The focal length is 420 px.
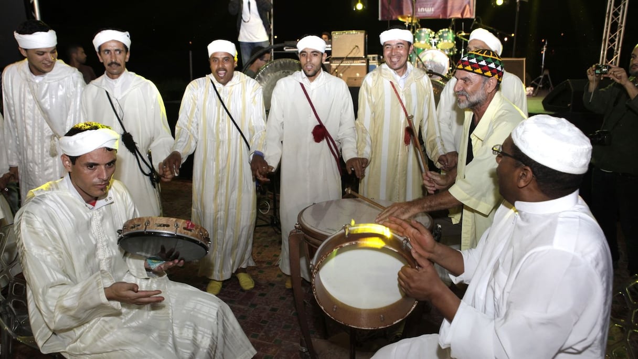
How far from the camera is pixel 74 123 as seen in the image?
400 cm

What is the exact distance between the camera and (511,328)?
149cm

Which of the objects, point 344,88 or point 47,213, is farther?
point 344,88

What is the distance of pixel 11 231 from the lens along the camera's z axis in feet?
8.64

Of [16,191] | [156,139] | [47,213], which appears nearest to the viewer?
[47,213]

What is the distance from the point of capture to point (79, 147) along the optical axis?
2.29 meters

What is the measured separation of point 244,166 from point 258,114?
0.53 meters

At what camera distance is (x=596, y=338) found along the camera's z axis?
1558mm

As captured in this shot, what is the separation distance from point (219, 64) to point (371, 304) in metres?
2.80

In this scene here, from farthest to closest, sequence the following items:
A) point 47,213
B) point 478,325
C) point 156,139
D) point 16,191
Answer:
point 16,191, point 156,139, point 47,213, point 478,325

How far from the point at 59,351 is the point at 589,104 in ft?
17.3

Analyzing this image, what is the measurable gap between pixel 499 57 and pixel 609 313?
2055 millimetres

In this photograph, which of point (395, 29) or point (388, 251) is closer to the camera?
point (388, 251)

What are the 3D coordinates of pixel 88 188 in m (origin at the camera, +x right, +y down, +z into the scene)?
(-1.31, 0.05, 2.36)

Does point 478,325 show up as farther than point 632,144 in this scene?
No

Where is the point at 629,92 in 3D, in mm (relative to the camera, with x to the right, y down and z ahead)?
(3046, -852, 4094)

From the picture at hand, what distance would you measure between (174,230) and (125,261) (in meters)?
0.68

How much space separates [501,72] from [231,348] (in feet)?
8.43

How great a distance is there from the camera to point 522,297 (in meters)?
1.51

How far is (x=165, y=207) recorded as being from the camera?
6703 mm

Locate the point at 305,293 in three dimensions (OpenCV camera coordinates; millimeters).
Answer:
(-137, 1124, 4109)

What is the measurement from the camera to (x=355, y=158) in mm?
3957

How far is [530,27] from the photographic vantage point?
1859 centimetres
